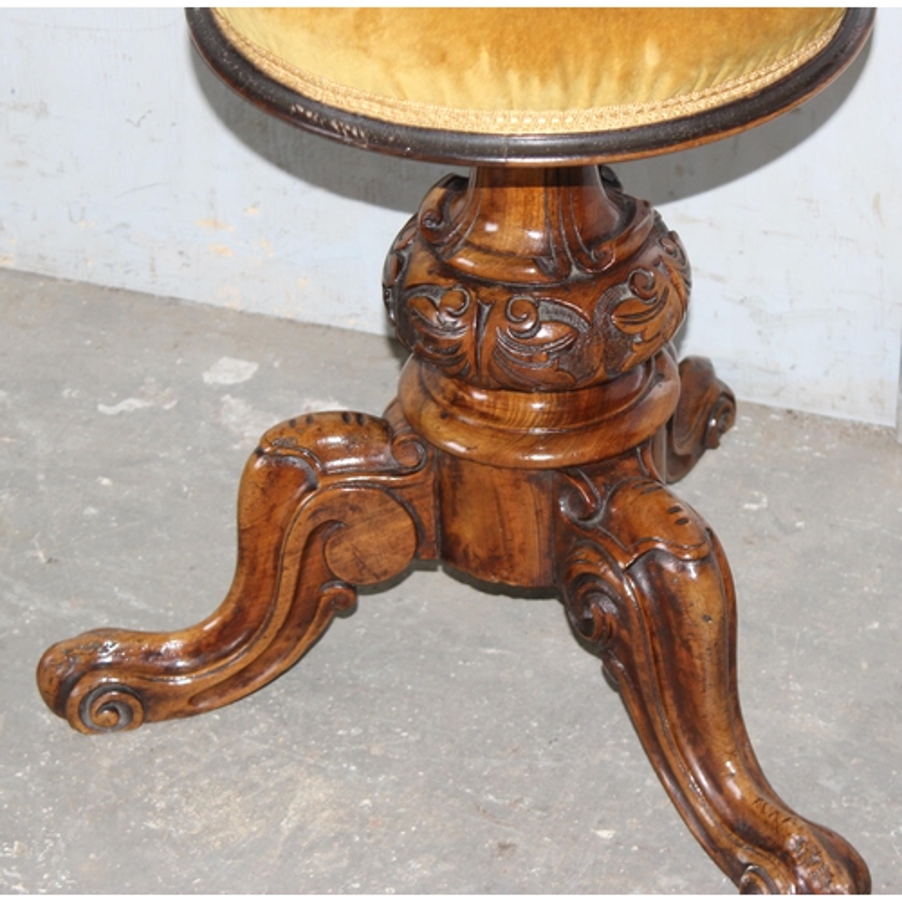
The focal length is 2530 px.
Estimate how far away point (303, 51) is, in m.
1.127
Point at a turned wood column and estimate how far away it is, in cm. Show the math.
Position in the image: (529, 347)
Endpoints: (493, 578), (561, 170)
Apparent span = sqrt((561 - 493)**2 + (578 - 170)**2) = 414 px
Real span ~ 21.1 cm
Distance = focal length * real span / apparent span = 2530 * 21.1 / 414 = 128.9 cm
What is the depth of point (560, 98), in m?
1.095
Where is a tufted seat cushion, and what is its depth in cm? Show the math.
Position in the image: (529, 62)
Endpoints: (253, 62), (832, 35)
Apparent span = sqrt((832 - 253)**2 + (62 - 35)**2) = 580 px
Real span ~ 25.3 cm
Distance = focal length * real span / apparent span = 2530 * 25.3 / 580 = 110.4 cm
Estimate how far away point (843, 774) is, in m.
1.402
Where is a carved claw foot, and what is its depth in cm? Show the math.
Position in the image: (684, 675)
Endpoints: (587, 469), (789, 892)
Apparent span = sqrt((789 - 587)**2 + (892 - 469)**2) = 469 px
Real span ~ 24.3 cm
Distance = focal length * real span / apparent span = 2530 * 24.3 / 469 = 131.1 cm
